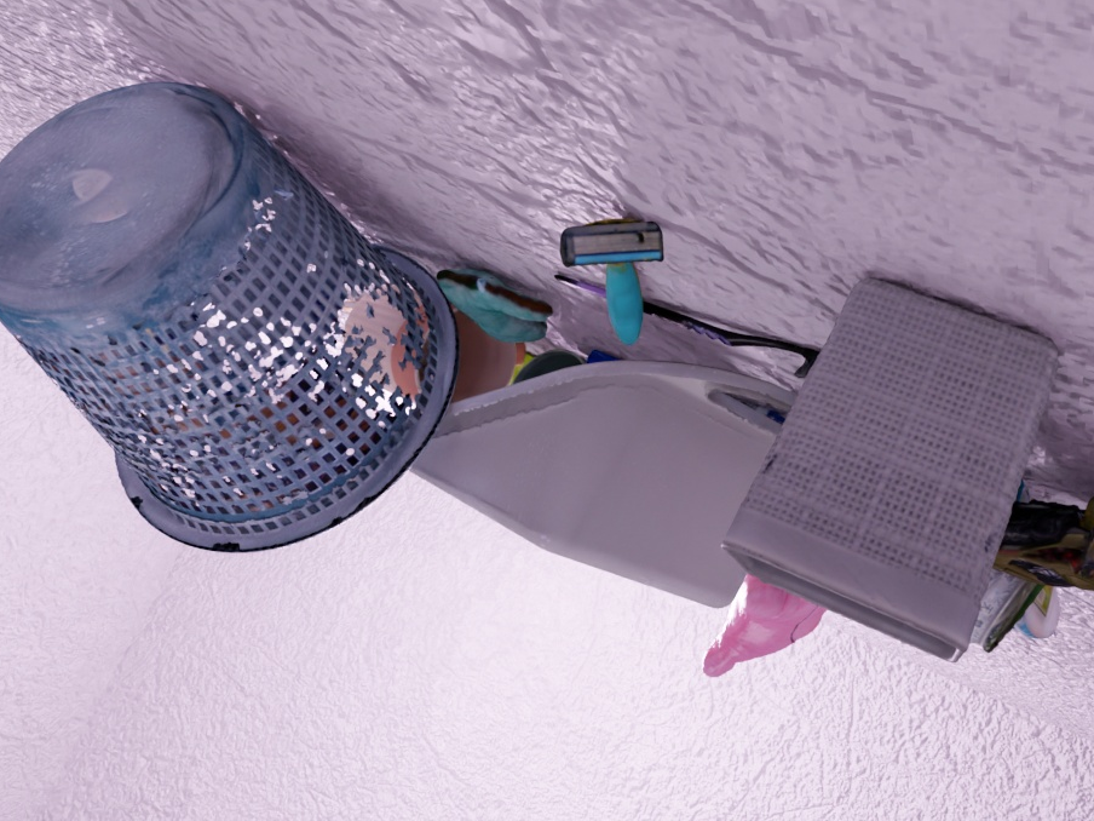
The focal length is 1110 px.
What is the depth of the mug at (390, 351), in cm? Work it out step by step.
Opposite edges: (339, 322), (518, 361)
True size parallel to the image plane ≈ 13.5 cm
Size in pixels = sqrt((518 - 339)^2 + (361 - 322)^2) = 183 px
Distance = focal length * true size / size in pixels = 1110 * 13.5 / 183 = 81.9 cm
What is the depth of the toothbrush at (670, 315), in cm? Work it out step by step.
Opposite edges: (554, 277), (813, 364)
True size parallel to the image plane ≈ 13.9 cm
Size in pixels = sqrt((813 - 554)^2 + (364 - 277)^2) = 273 px
Distance = focal length * true size / size in pixels = 1110 * 13.9 / 273 = 56.5 cm
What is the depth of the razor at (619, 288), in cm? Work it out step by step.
Opposite edges: (624, 218), (625, 344)
True size parallel to the image plane ≈ 5.9 cm
Size in pixels = sqrt((625 - 624)^2 + (344 - 218)^2) = 126 px
Distance = focal length * true size / size in pixels = 1110 * 5.9 / 126 = 52.0 cm
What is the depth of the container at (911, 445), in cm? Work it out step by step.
Opposite edges: (969, 309), (836, 613)
True size parallel to the image plane ≈ 12.5 cm
Size in pixels = sqrt((969 - 836)^2 + (613 - 309)^2) = 332 px
Distance = focal length * true size / size in pixels = 1110 * 12.5 / 332 = 41.8 cm
